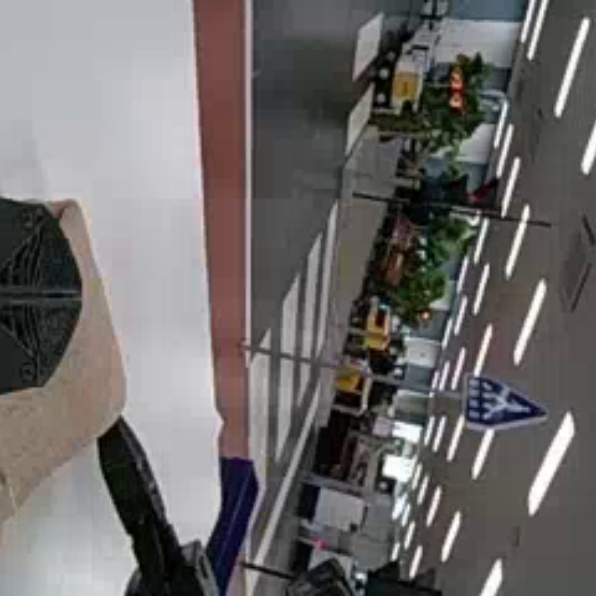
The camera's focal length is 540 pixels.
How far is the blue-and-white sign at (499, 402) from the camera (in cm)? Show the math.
Real span ~ 44.4 cm
Edge pixels: (465, 402), (535, 402)
Span in pixels = 535 - 465 = 70 px
Depth = focal length * real span / span in pixels = 540 * 44.4 / 70 = 342.5 cm
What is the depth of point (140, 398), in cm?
57.2
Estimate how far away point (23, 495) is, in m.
0.33
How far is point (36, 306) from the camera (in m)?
0.17
